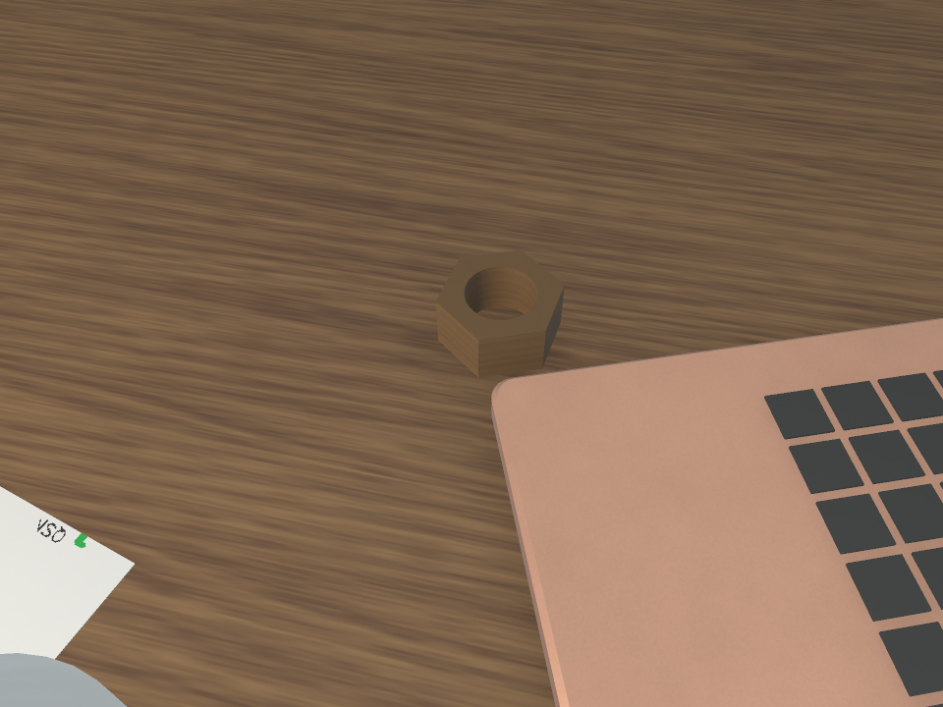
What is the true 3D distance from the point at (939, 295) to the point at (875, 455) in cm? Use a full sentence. The distance from the point at (939, 295) to the point at (875, 455) is 9.4 centimetres.
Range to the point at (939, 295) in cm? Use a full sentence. Along the camera's viewing axis, the point at (939, 295) is 30.1 centimetres out.
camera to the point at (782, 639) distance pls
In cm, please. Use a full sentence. The estimated depth of the point at (782, 639) from the camera is 20.9 centimetres.
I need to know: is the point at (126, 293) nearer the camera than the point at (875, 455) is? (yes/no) No.
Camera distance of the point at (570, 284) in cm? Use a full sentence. The camera is separated from the point at (570, 284) by 30.7 centimetres.
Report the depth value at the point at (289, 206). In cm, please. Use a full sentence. Seen from the camera, the point at (289, 206) lies at a depth of 33.6 centimetres.
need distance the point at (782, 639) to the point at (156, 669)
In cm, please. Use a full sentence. distance from the point at (782, 639) to the point at (156, 669) is roughly 16.4 centimetres
